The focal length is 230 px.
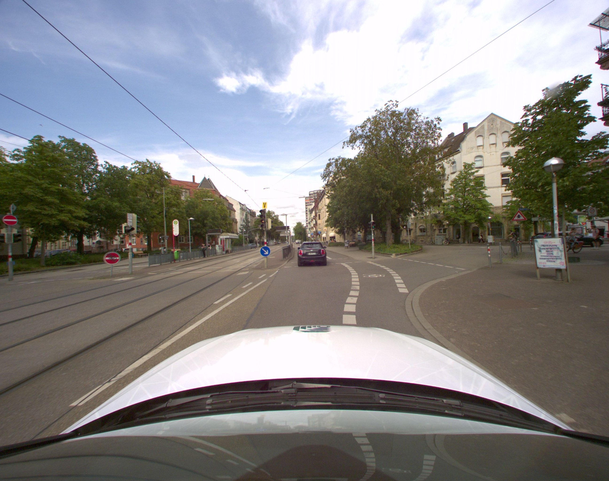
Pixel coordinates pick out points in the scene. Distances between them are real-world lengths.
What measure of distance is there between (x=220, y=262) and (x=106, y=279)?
804cm

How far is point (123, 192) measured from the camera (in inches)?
1151

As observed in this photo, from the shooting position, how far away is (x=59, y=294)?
7831mm

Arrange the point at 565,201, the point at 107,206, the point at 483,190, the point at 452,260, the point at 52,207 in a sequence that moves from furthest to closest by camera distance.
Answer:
the point at 483,190 → the point at 107,206 → the point at 52,207 → the point at 452,260 → the point at 565,201

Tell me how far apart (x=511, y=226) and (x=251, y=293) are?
4495cm

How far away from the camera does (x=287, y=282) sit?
26.8ft

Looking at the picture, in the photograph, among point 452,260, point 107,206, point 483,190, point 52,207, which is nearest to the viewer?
point 452,260

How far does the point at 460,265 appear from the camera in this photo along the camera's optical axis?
11.0 m

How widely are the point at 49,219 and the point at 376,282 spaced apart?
26081 millimetres

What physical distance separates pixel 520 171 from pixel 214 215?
151ft

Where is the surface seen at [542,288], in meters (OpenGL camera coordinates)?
(6.02, -1.24, -5.86)

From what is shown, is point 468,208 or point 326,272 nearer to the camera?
point 326,272

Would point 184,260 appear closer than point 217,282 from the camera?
No

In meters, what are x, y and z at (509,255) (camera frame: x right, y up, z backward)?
(11.88, -0.98, -13.48)

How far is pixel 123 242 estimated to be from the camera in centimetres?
6583

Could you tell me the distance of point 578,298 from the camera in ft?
15.7

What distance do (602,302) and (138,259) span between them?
3494cm

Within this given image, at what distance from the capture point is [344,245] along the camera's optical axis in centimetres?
4227

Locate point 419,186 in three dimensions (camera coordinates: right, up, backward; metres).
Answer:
(9.09, 4.24, -18.71)

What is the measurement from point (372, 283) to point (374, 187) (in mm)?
13500

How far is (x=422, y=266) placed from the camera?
11.2 meters

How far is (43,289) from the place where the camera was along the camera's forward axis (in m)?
8.99
